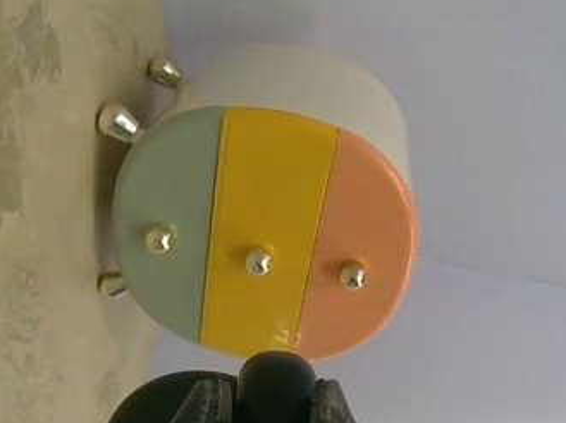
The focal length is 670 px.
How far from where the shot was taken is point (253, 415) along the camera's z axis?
0.137 metres

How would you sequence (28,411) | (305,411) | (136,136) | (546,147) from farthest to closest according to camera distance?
(546,147) > (136,136) > (28,411) > (305,411)

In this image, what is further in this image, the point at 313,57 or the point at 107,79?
the point at 313,57

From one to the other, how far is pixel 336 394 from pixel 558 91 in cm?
59.5

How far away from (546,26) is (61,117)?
1.340 feet

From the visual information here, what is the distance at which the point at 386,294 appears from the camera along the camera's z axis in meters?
0.527

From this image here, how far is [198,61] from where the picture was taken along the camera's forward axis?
2.280 ft

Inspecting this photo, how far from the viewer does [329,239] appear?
1.669 ft

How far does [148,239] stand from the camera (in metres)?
0.517

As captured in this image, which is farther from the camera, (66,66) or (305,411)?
(66,66)

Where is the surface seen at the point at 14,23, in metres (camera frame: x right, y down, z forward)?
(-0.139, -0.097, 0.362)

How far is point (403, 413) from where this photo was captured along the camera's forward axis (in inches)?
34.43

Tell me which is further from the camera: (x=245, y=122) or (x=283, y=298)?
(x=283, y=298)

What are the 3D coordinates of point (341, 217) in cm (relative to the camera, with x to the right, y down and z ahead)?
(4.4, 0.5, 49.9)

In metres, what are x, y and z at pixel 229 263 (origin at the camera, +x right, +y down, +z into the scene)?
(-0.042, 0.042, 0.528)

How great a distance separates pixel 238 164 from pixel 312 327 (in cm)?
15.5

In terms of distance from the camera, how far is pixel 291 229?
0.507m

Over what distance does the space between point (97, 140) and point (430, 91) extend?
13.34 inches

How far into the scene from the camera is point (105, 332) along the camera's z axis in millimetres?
628

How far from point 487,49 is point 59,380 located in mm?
469

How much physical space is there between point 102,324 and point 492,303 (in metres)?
0.591

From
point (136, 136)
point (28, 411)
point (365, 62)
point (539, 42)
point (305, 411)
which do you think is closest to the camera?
point (305, 411)

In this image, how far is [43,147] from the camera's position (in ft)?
1.389
